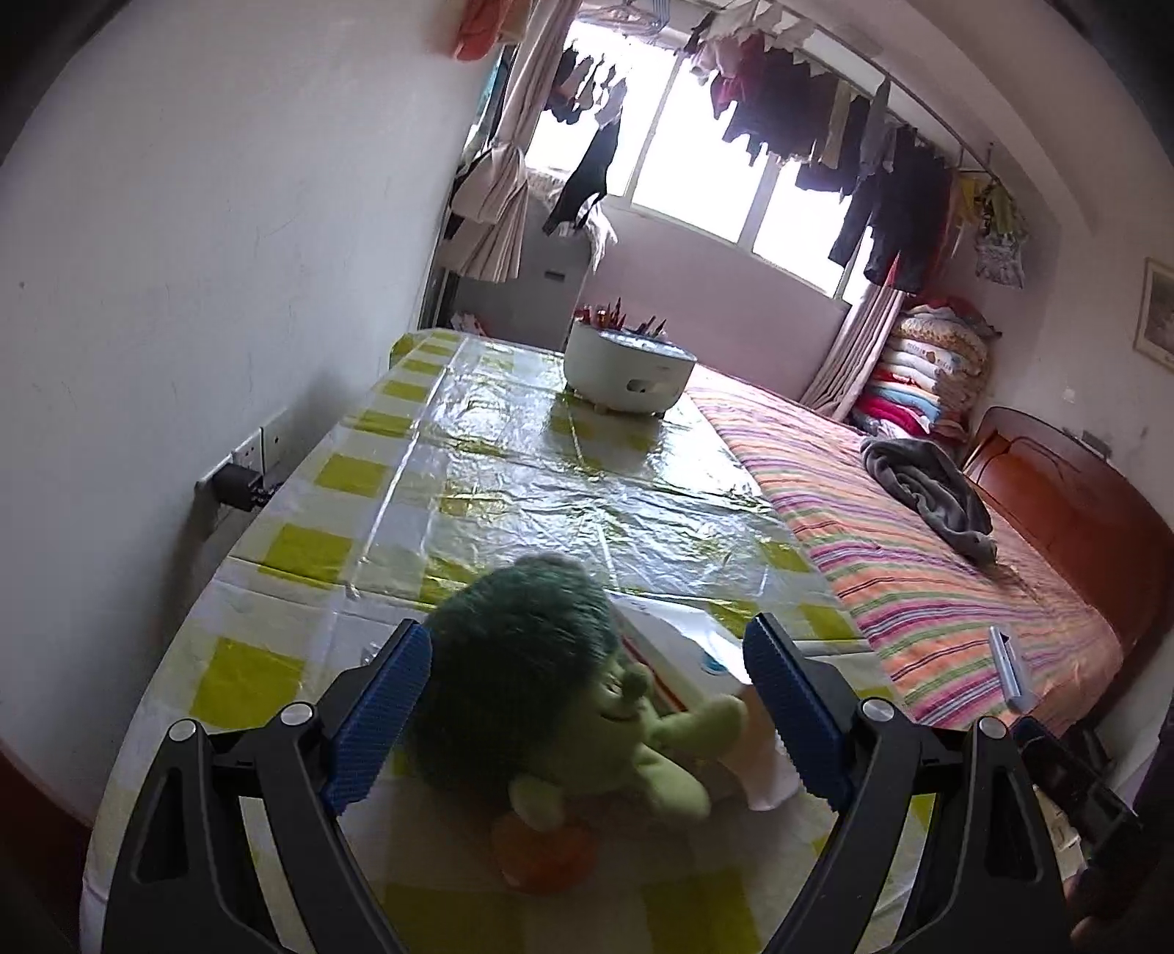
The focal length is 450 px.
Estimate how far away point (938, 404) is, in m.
1.944
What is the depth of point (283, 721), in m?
0.062
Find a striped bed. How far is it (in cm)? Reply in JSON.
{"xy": [918, 558], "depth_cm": 59.2}
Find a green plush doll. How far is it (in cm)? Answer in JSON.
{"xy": [544, 705], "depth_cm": 13.8}
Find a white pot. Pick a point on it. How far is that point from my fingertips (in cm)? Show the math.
Where the fingertips would meet: at (586, 615), depth ≈ 13.1 cm
White pot: at (628, 371), depth ≈ 65.6 cm
Ahead = object depth − fingertip depth = 65.6 − 13.1 = 52.5 cm
Right of the fingertips ≈ 6.3 cm
Down from the fingertips ≈ -22.4 cm
Straight-line distance = √(ahead² + right² + down²) = √(52.5² + 6.3² + (-22.4)²) = 57.4 cm
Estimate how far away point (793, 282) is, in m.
2.406
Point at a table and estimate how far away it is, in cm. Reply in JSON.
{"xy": [514, 470], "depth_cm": 45.3}
